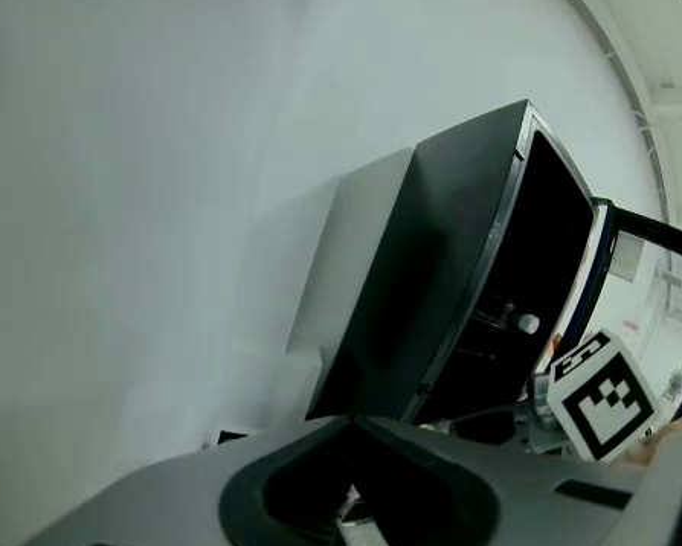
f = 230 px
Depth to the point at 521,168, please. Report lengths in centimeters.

29.1cm from the camera.

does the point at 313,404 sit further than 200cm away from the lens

nope

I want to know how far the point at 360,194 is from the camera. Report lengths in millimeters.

Around 601mm.

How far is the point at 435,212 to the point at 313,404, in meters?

Estimated: 0.705m.

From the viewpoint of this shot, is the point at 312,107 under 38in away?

yep

